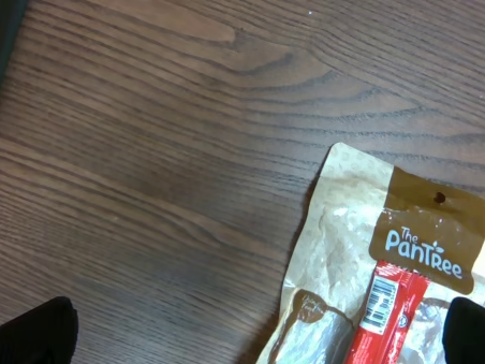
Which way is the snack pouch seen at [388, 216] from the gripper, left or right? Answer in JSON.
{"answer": "right"}
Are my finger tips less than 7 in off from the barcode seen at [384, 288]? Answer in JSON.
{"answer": true}
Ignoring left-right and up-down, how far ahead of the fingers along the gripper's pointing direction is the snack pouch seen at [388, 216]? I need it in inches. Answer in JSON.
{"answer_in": 4.7}
